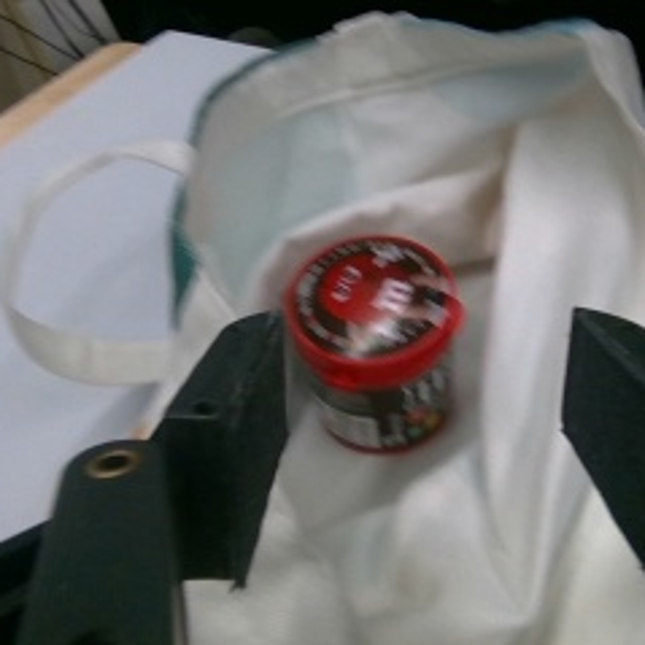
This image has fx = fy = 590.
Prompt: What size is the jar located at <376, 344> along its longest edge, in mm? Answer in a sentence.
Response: The object referred to as the jar located at <376, 344> is roughly 91 millimetres long.

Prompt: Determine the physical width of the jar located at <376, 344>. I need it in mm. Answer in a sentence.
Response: Measured across, the jar located at <376, 344> comes to 63 millimetres.

